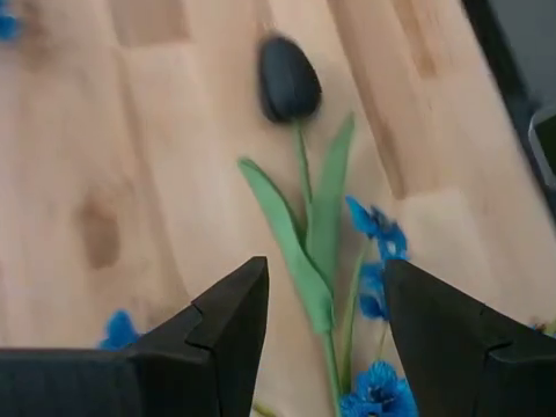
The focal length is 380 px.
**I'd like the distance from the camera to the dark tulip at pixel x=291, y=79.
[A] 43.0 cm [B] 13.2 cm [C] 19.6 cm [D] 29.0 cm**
C

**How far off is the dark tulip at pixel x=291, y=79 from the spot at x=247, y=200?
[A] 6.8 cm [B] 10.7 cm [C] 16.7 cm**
A

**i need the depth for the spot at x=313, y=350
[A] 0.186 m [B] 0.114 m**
A

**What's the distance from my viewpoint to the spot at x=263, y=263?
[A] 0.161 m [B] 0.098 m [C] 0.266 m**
B

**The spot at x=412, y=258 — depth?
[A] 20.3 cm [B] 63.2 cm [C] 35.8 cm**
A

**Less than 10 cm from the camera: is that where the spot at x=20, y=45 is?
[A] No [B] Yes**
A

